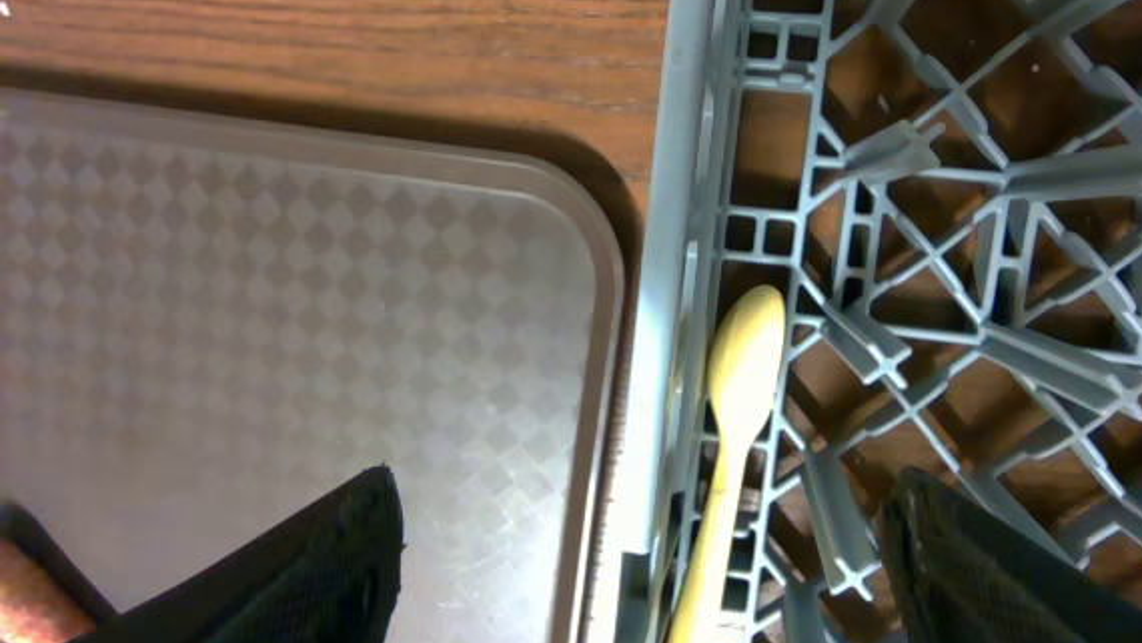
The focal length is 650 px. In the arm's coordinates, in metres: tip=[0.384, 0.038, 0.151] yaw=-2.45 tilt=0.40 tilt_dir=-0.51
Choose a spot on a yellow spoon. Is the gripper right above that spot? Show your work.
Yellow spoon: pixel (746, 357)
Where the gripper would land: (674, 414)
Gap right in the picture ≈ 0.017 m
Gap up in the picture ≈ 0.004 m
Picture right, in the arm's axes = (cos(yaw), sin(yaw)) = (cos(-2.45), sin(-2.45)) = (-0.770, -0.638)
Picture up, in the arm's axes = (-sin(yaw), cos(yaw)) = (0.638, -0.770)
Move = gap right × picture right + gap up × picture up = 0.017 × (-0.770, -0.638) + 0.004 × (0.638, -0.770) = (-0.011, -0.014) m
New position = tip + move = (0.384, 0.038) + (-0.011, -0.014) = (0.373, 0.024) m
Length of the move = √((-0.011)² + (-0.014)²) = 0.018 m
Lined up (within 0.02 m)? 0.018 < 0.02, so yes
